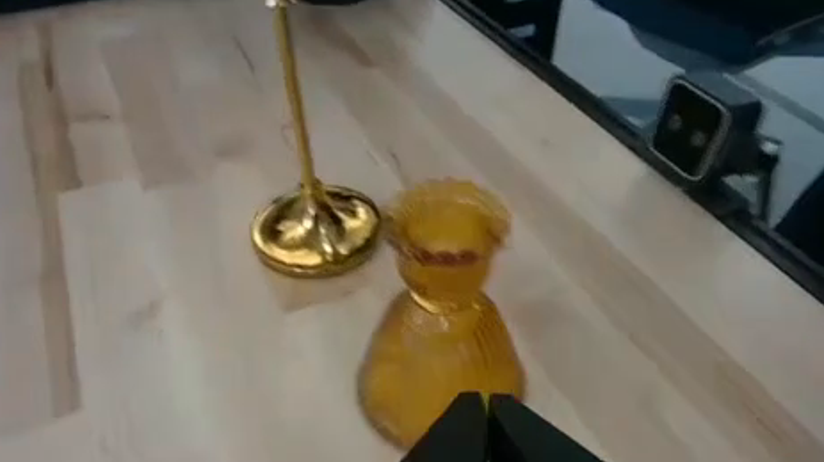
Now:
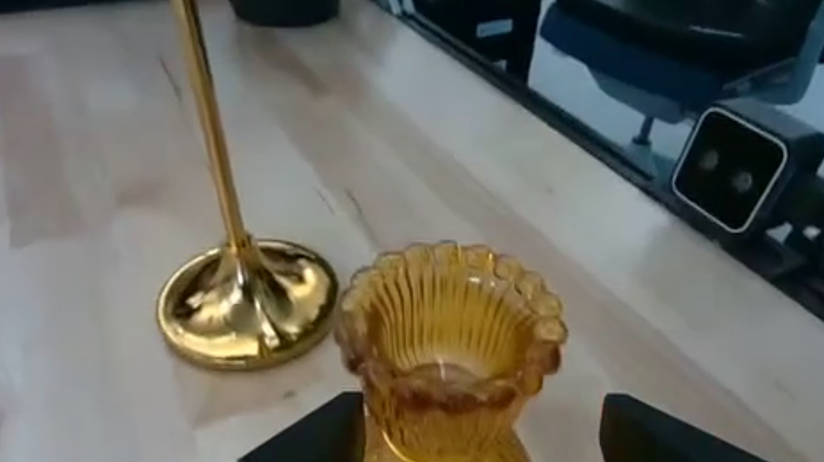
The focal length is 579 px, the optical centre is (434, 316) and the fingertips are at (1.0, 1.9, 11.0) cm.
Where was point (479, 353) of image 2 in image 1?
[465, 240]
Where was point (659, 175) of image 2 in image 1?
[642, 133]
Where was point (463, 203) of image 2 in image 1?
[478, 156]
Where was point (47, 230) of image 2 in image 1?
[167, 177]
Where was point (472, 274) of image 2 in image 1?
[462, 197]
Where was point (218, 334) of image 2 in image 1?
[296, 249]
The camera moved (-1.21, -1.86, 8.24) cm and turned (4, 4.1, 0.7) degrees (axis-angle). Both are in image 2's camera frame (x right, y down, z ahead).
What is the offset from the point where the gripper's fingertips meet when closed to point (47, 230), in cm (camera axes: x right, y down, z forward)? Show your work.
In image 1: (167, 177)
Lens distortion: small
Without the rotation = (167, 177) rotated by (-4, -4.1, -0.7) degrees = (118, 218)
Parallax in x = 118 − 47 = 71 px
Pixels from centre = 118 − 434 = -316 px
Depth = (focal length × move right − pixels from centre × move ahead) / parallax = (579 × (-1.21) − (-316) × 8.24) / 71 = (-700.59 − (-2603.84)) / 71 = 1903.25 / 71 = 26.8 cm
Right of the camera ≈ -18.2 cm
Down from the camera ≈ -4.0 cm
From the fingertips = (right, down, depth) − fingertips = (-18.2, -4.0, 26.8) − (1.0, 1.9, 11.0) = (-19.2, -5.9, 15.8) cm
If I closed now, would that point be between the fingertips? no
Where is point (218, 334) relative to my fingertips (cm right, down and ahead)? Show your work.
In image 1: (296, 249)
Lens distortion: small
Without the rotation = (296, 249) rotated by (-4, -4.1, -0.7) degrees = (252, 291)
Parallax in y = 291 − 334 = -43 px
Pixels from centre = 291 − 316 = -25 px
Depth = (focal length × move down − pixels from centre × move ahead) / parallax = (579 × (-1.86) − (-25) × 8.24) / (-43) = (-1076.94 − (-206)) / (-43) = -870.94 / (-43) = 20.3 cm
Right of the camera = (x − centre x) × depth / focal length = (218 − 434) × 20.3 / 579 = -7.6 cm
Down from the camera = (y − centre y) × depth / focal length = (334 − 316) × 20.3 / 579 = 0.6 cm
From the fingertips = (right, down, depth) − fingertips = (-7.6, 0.6, 20.3) − (1.0, 1.9, 11.0) = (-8.6, -1.3, 9.3) cm
If I closed now, would that point be between the fingertips? no
